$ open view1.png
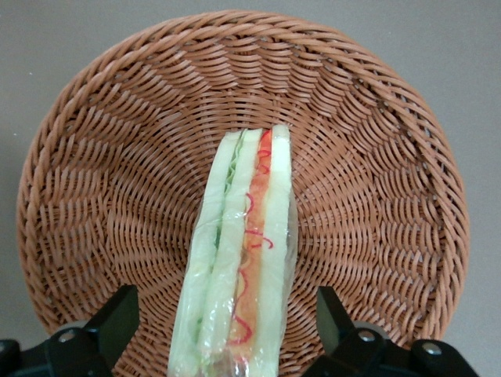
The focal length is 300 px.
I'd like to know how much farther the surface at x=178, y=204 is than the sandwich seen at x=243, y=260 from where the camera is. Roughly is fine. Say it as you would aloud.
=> nine centimetres
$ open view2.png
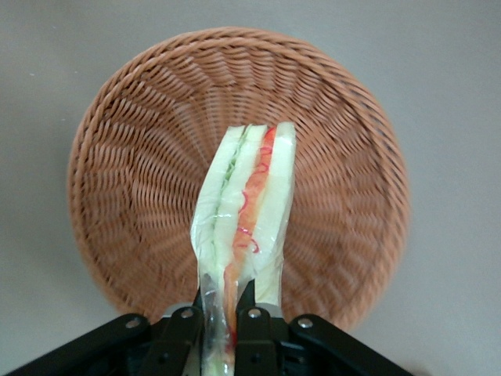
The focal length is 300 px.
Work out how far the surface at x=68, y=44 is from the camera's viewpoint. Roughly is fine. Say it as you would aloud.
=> thirty centimetres
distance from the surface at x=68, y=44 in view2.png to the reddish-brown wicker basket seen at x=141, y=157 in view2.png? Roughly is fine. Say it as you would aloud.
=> thirteen centimetres
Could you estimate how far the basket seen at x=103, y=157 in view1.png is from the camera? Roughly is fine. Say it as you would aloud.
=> twenty-two centimetres
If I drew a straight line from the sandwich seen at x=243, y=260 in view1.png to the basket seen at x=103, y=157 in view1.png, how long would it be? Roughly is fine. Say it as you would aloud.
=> fourteen centimetres
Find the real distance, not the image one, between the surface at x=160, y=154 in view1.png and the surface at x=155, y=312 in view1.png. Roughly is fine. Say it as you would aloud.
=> thirteen centimetres
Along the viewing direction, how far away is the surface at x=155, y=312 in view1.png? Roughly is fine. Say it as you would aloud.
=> twenty-five centimetres
